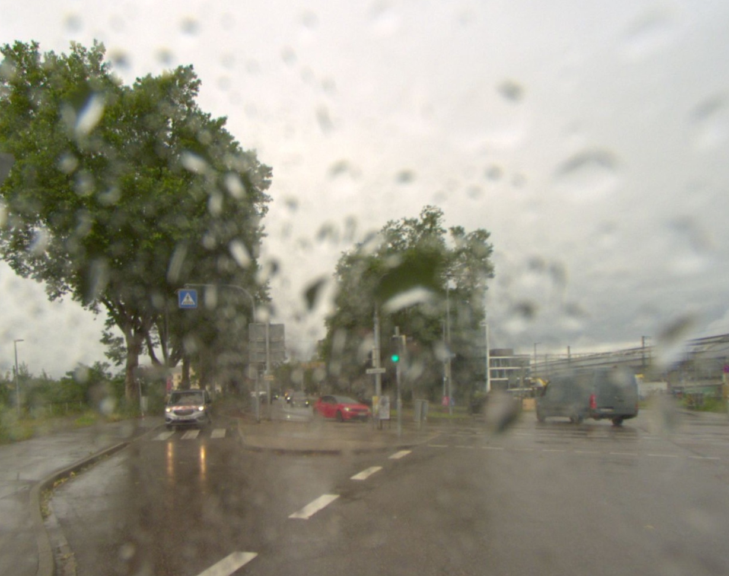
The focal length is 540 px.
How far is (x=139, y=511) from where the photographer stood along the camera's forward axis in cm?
692

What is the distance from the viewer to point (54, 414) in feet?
95.3

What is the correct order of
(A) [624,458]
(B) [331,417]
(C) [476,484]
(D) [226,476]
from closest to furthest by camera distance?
(C) [476,484] < (D) [226,476] < (A) [624,458] < (B) [331,417]

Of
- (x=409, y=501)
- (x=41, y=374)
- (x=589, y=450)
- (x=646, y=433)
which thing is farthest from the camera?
(x=41, y=374)

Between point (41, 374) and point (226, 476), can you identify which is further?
point (41, 374)

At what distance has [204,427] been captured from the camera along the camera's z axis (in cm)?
2224

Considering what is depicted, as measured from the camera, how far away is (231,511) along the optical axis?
695 cm

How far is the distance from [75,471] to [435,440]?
10.8 metres

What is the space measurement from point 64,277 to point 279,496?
37471 mm

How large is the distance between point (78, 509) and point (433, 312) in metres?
50.9

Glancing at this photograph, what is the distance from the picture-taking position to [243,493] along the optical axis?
27.0ft

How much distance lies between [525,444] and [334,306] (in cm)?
5783

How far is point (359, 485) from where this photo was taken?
29.1 feet

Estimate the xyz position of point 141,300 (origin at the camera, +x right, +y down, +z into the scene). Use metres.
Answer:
(-16.02, 0.74, 37.06)

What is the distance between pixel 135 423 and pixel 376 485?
2141 centimetres

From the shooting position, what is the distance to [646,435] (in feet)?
78.0

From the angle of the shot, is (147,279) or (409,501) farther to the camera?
(147,279)

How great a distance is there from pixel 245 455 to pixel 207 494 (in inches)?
194

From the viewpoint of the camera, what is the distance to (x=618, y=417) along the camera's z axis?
23841 millimetres

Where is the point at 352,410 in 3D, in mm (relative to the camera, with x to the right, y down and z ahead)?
(-742, 6233, 27408)

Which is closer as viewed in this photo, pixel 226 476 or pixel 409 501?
pixel 409 501

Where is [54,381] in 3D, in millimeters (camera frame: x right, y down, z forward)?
(-27893, 7955, 44159)

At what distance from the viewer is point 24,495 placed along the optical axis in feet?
24.1
